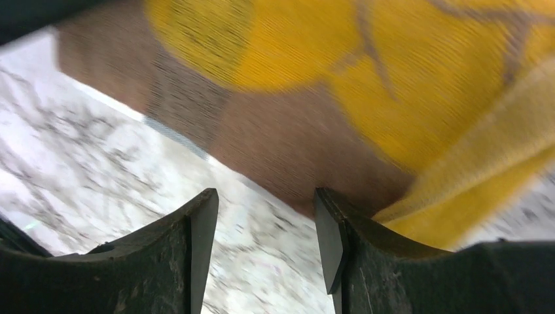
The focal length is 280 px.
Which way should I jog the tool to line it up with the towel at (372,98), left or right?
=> right
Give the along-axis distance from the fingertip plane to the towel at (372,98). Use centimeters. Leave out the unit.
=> 1.6
